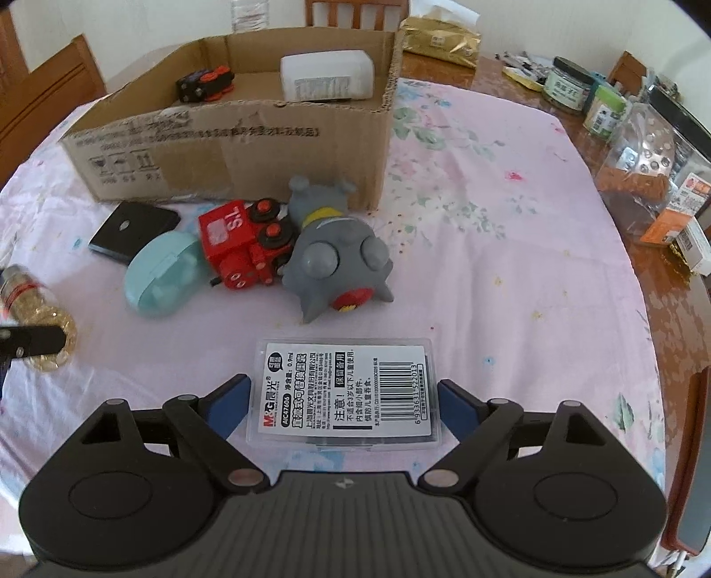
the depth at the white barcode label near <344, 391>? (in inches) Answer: 5.9in
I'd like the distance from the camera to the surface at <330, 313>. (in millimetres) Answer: 179mm
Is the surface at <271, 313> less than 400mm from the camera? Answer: yes
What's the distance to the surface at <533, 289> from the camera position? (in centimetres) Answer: 19.0cm
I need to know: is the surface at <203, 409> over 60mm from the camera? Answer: yes
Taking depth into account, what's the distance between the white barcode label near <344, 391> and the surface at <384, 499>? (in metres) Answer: 0.100m
